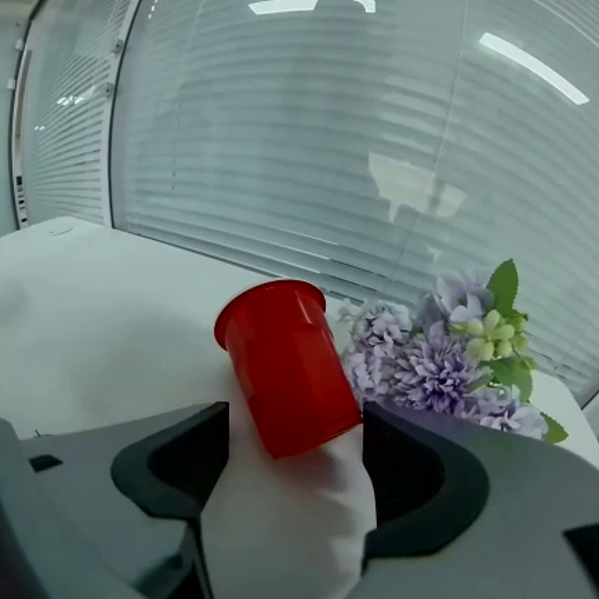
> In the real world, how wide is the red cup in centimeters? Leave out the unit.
5.1
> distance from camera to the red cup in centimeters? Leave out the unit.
9.6
